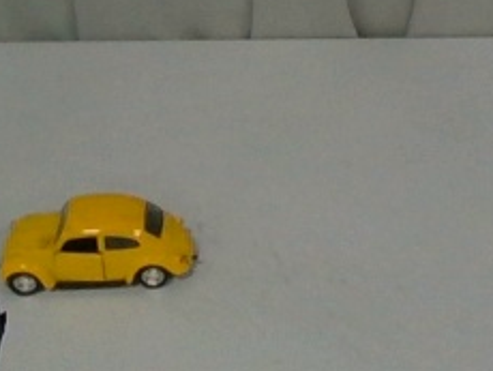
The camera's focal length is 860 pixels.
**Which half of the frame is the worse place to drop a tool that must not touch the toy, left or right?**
left

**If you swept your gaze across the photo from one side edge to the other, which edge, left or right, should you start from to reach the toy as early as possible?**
left

